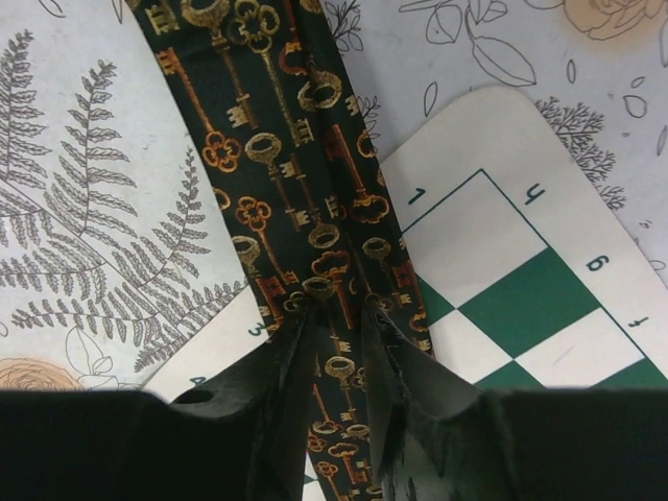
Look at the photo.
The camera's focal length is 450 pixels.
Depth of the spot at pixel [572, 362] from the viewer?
17.4 centimeters.

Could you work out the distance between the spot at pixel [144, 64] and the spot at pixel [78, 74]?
1.8 centimeters.

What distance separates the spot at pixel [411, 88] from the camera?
11.9 centimeters.

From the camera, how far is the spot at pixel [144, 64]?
11.6 centimeters.

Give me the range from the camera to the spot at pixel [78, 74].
11.7 centimeters.

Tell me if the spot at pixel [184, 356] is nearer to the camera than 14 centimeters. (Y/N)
N.

